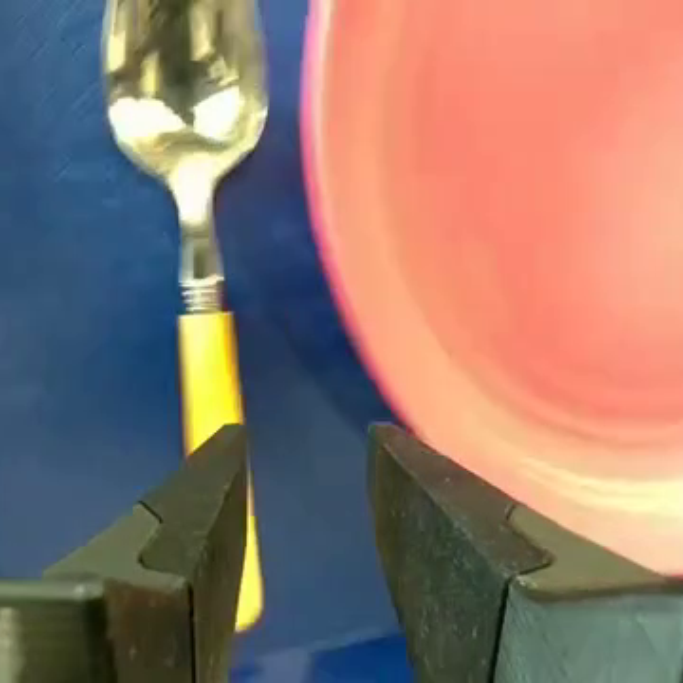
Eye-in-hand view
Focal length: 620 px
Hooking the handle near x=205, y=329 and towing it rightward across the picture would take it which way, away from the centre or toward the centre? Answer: toward the centre
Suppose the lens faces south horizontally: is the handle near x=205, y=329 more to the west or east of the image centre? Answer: east
